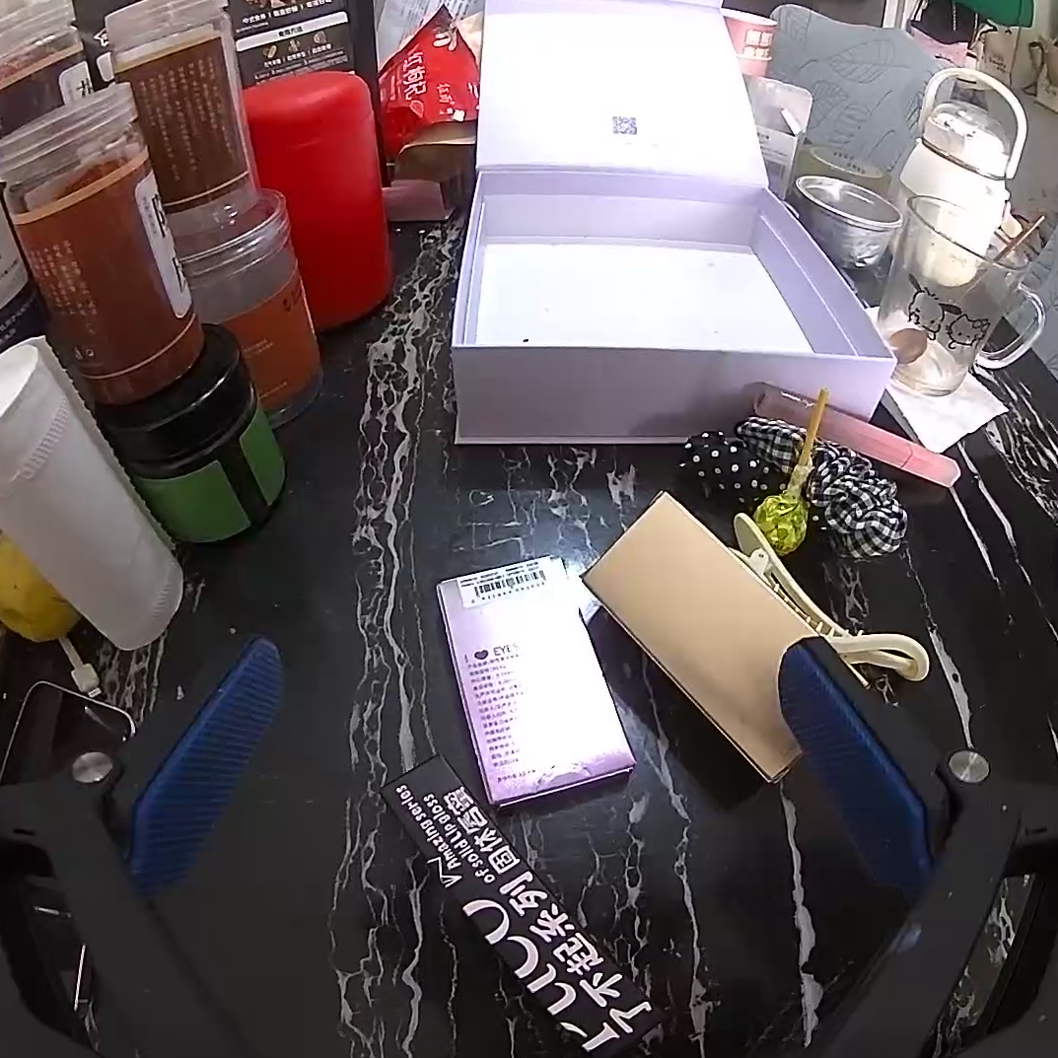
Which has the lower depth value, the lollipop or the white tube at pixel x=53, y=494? the white tube
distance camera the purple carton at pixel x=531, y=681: 19.8 centimetres
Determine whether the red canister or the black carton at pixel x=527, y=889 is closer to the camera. the black carton
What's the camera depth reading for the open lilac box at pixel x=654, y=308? 37.1 centimetres
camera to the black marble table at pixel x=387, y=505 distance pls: 27.0 centimetres
